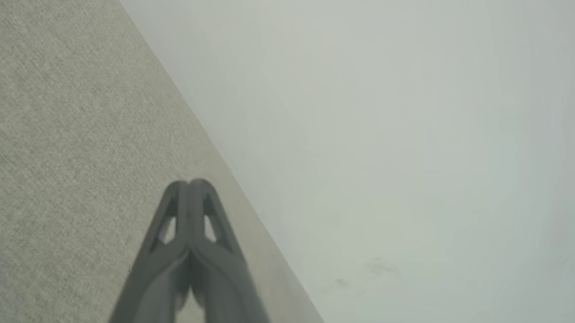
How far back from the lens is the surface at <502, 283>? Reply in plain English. It's about 0.992 m away.
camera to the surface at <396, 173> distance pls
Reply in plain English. 0.778 m, roughly.
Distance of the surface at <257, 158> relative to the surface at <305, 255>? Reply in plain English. Approximately 0.288 m.
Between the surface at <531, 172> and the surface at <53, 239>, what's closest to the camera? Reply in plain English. The surface at <53, 239> is in front.
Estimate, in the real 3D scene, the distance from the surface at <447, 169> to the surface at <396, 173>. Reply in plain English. Close to 0.090 m.
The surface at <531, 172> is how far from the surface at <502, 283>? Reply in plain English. Just about 0.330 m.
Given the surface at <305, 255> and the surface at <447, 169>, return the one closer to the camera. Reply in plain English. The surface at <447, 169> is the nearer one.
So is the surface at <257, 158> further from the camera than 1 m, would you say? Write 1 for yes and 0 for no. 0
